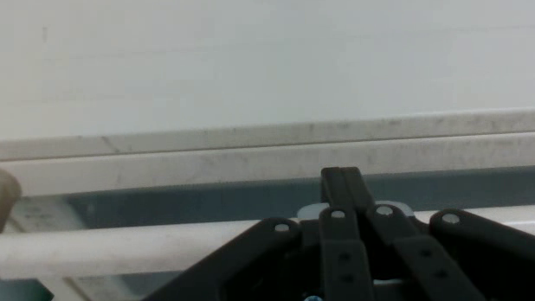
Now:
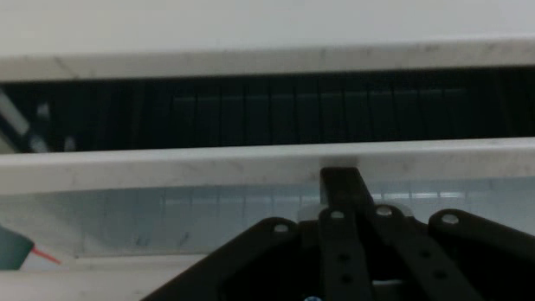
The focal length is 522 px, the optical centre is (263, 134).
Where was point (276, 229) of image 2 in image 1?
on the gripper
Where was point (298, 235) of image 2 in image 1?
on the gripper
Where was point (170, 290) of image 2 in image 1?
on the gripper
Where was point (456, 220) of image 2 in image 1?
on the gripper
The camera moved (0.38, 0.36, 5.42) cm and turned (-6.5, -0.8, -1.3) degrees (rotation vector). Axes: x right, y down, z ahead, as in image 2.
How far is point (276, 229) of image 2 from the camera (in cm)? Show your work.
In image 1: it moves with the camera, so can't triangulate
Depth by eye: about 14.2 cm
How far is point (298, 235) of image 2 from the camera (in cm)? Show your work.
In image 1: it moves with the camera, so can't triangulate
Depth by eye: about 14.0 cm
